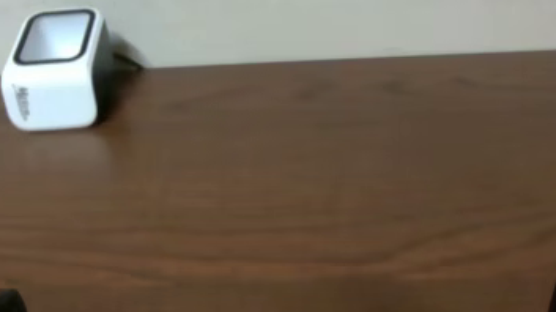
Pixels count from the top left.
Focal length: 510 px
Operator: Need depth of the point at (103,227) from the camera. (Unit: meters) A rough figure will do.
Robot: Somewhere near 0.37 meters.
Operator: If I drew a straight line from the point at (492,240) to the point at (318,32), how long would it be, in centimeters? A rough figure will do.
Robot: Just about 33 centimeters.
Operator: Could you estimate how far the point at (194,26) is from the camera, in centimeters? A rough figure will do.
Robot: 59 centimeters.
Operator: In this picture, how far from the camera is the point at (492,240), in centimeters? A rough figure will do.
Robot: Approximately 33 centimeters.
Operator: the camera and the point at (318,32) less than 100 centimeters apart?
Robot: Yes.
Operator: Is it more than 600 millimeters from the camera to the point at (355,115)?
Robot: No.
